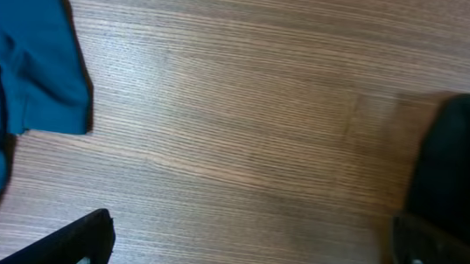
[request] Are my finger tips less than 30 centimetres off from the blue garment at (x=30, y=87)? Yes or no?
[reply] yes
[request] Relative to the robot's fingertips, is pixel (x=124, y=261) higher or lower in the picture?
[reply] lower
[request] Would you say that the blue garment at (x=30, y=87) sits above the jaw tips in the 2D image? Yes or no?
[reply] yes
